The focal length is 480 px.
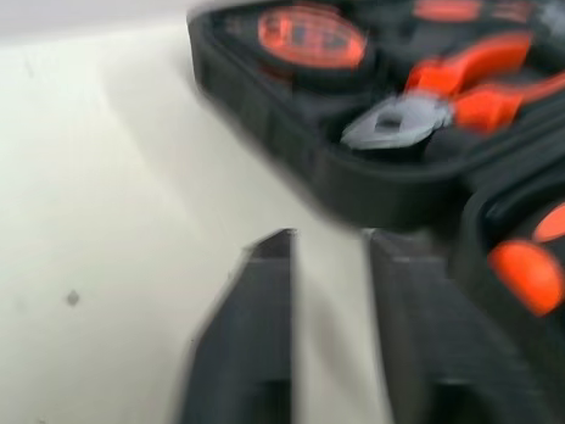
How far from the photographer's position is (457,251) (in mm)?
125

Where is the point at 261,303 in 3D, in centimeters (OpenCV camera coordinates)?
(-0.3, 1.4, 7.1)

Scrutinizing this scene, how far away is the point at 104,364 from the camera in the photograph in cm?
11.2

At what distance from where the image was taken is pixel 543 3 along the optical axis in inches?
11.27

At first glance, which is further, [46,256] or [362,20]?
[362,20]

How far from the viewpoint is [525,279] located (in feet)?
0.398

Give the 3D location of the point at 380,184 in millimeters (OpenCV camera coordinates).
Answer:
(29, -8, 142)

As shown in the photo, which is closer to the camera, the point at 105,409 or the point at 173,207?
the point at 105,409

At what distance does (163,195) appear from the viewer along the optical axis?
0.500ft

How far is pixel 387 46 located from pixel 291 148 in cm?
8.4

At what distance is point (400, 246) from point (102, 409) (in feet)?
0.238

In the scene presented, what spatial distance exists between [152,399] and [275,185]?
3.07 inches

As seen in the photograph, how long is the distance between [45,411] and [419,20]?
228mm

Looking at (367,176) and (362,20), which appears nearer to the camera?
(367,176)

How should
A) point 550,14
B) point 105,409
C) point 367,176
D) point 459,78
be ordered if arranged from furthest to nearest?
point 550,14, point 459,78, point 367,176, point 105,409

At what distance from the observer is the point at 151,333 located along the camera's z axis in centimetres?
11.9

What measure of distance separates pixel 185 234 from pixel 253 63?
0.079 meters

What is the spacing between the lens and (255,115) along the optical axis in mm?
174

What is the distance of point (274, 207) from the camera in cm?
15.2

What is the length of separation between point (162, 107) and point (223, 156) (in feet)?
0.119

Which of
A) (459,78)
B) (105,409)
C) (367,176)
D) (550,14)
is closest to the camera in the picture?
(105,409)

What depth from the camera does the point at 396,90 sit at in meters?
0.200

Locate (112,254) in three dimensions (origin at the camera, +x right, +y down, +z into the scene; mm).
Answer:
(-48, 12, 137)
